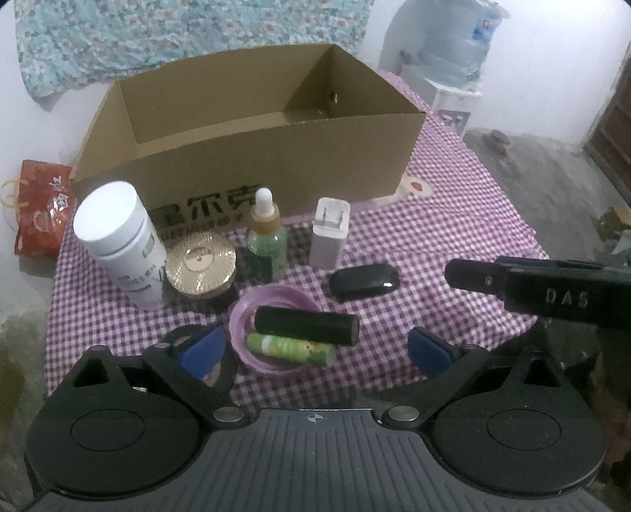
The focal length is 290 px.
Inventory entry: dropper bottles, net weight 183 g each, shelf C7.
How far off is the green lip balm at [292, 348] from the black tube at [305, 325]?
0.7 inches
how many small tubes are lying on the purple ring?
There are two tubes on the purple ring.
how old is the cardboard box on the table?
Can't tell from the photo
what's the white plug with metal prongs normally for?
Charging devices from an outlet
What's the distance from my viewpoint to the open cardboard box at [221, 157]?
7.7 inches
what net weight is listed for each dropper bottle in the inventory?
The listed net weight is 183 g each.
